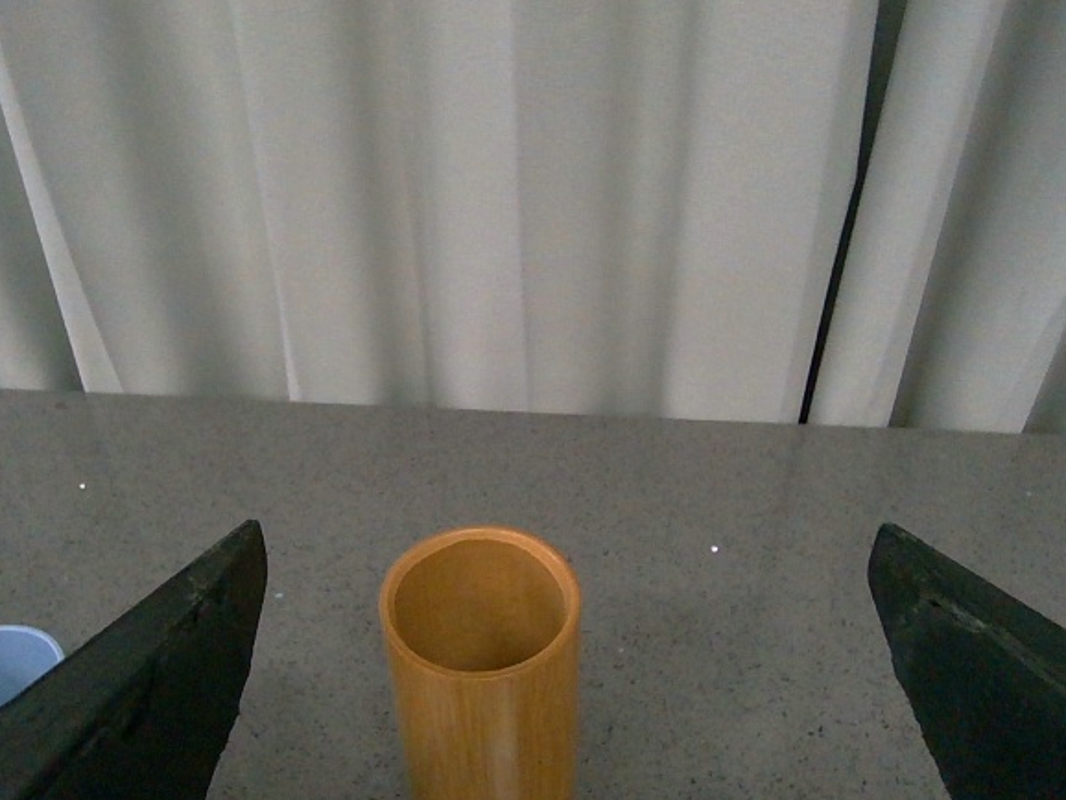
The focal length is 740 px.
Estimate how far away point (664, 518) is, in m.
0.517
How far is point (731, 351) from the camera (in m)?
0.595
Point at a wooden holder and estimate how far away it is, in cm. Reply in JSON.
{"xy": [478, 603], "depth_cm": 32.9}
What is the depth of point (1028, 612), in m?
0.080
